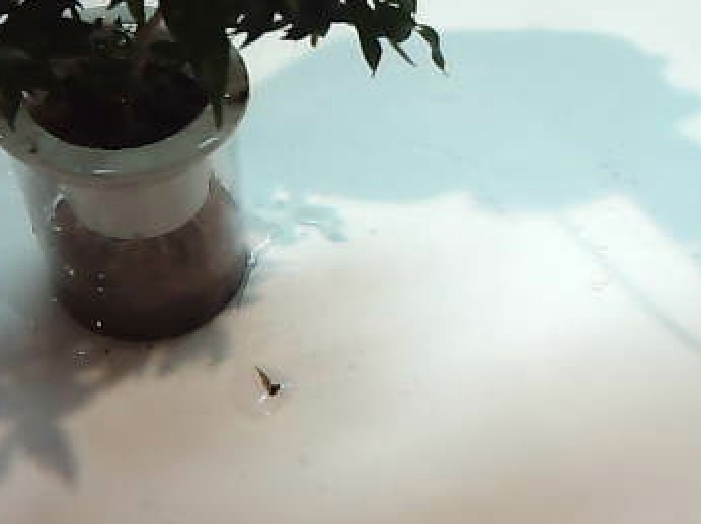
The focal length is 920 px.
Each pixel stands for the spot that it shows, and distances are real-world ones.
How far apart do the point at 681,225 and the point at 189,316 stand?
30.4 centimetres

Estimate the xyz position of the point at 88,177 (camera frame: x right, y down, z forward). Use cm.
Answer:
(-10.6, -3.5, 38.8)

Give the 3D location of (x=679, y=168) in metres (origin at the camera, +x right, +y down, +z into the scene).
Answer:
(0.219, -0.062, 0.591)

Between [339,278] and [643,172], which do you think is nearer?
[339,278]

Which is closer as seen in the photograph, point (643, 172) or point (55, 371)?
point (55, 371)

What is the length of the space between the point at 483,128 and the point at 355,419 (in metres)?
0.229

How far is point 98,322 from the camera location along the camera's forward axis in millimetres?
493

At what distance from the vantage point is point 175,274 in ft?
1.550

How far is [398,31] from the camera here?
38.6 cm

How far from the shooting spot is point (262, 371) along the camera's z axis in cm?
49.0

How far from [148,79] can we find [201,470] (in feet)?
0.611

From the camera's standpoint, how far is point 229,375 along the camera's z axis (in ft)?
1.599

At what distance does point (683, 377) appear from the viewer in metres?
0.497

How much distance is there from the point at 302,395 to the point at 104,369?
0.330ft

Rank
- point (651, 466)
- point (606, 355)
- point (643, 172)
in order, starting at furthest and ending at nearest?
point (643, 172)
point (606, 355)
point (651, 466)

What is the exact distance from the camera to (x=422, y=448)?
46.7cm

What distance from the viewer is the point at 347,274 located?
528 mm

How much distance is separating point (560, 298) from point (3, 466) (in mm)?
298

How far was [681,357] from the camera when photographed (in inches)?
19.88

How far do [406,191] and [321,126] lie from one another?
76 mm

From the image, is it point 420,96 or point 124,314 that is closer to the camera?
point 124,314

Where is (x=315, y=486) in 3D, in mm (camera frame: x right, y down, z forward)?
(-16, 108, 454)

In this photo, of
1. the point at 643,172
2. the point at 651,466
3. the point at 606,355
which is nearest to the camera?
the point at 651,466
